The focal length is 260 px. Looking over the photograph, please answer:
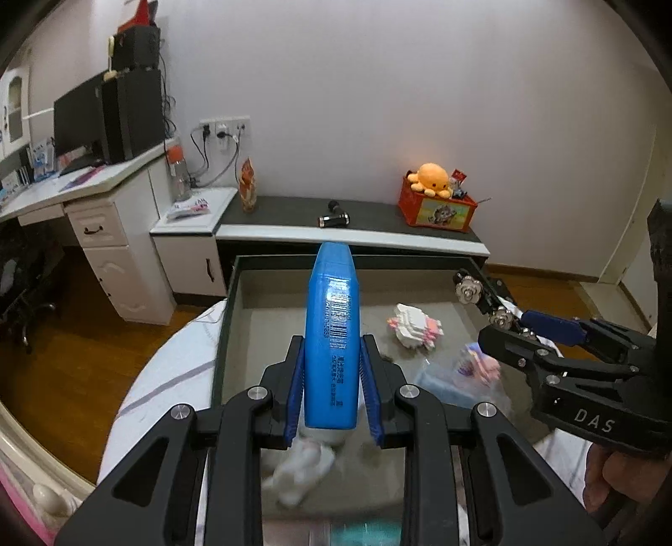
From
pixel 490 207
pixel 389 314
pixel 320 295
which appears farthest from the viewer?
pixel 490 207

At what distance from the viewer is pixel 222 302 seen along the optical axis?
27.9 cm

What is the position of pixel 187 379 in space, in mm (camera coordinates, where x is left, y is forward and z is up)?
(132, 201, -95)

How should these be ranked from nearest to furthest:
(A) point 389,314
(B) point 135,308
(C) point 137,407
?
(C) point 137,407 < (A) point 389,314 < (B) point 135,308

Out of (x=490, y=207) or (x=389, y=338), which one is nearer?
(x=389, y=338)

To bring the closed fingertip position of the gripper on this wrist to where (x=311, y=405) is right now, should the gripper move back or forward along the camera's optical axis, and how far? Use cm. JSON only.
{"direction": "back", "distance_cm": 3.3}

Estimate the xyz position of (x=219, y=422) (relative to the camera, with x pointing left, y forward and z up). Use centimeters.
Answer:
(3.5, 6.7, -4.6)

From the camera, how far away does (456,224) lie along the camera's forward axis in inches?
42.87

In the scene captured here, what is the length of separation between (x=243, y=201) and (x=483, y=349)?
3.511ft

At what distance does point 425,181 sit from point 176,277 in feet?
3.807

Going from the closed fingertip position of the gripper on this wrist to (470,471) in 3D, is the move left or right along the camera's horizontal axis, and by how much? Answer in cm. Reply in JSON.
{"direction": "right", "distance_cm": 4.2}

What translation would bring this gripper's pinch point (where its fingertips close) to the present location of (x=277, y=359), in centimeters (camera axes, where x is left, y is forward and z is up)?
(4.8, 9.8, -4.2)

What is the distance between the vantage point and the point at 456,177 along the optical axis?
112.1 cm

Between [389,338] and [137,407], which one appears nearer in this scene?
[137,407]

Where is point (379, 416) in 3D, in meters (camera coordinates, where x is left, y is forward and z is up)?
(-0.015, 0.070, -0.043)

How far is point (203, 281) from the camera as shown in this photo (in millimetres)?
1039

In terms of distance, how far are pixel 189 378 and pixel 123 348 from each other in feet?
3.594

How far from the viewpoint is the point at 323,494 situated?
0.140 m

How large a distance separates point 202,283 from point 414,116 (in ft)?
3.946

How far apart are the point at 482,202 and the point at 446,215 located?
0.411 m

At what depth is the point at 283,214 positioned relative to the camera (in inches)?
41.29

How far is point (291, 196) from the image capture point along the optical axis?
3.903ft

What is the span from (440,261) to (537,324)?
0.158m

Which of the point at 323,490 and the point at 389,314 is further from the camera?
the point at 389,314

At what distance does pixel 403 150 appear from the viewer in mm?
1061

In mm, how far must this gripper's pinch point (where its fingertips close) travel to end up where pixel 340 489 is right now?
125

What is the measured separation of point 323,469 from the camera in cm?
13.0
